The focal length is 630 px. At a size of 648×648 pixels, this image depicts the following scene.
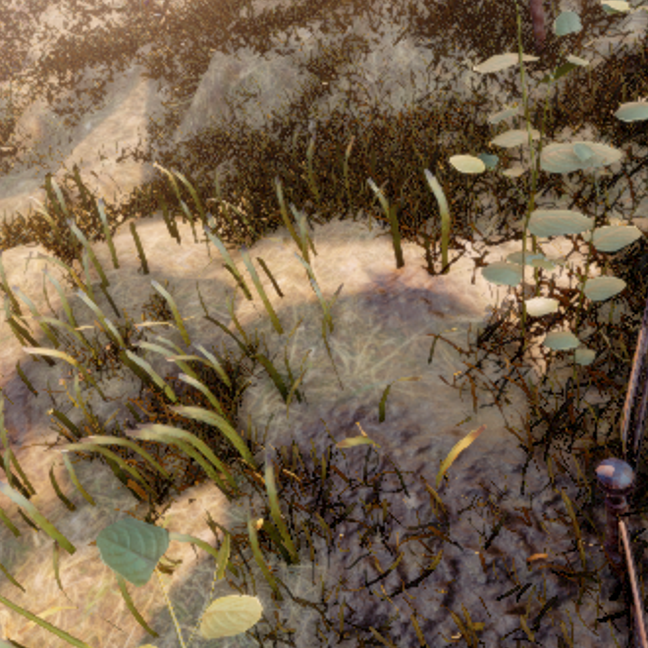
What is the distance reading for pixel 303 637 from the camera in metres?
4.00

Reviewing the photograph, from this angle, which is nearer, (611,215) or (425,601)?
(425,601)

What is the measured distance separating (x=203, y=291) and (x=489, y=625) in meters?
5.08

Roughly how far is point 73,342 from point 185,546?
352 centimetres

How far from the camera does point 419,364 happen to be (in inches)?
220

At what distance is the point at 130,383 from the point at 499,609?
4243mm

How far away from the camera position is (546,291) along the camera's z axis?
601cm

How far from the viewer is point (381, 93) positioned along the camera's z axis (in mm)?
9792

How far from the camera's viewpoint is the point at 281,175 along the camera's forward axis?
932cm

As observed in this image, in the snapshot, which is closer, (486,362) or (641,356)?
(641,356)

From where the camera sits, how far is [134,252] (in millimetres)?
8573

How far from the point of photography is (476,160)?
435cm

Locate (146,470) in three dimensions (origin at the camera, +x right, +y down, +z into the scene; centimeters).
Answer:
(-155, 126, 535)

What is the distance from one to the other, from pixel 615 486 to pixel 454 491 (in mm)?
1487

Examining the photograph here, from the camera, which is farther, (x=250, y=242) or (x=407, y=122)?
(x=407, y=122)

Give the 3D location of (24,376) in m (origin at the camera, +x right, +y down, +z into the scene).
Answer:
(-3.22, 0.55, 6.48)

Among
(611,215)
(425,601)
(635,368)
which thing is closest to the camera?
(635,368)

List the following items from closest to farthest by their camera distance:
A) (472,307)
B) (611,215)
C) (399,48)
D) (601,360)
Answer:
(601,360), (472,307), (611,215), (399,48)

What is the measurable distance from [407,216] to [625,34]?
4711 millimetres

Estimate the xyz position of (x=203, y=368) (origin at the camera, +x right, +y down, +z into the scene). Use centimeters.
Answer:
(-116, 41, 586)

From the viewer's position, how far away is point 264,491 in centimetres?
487

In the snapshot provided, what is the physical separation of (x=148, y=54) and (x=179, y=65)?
26.6 inches

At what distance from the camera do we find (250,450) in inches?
200
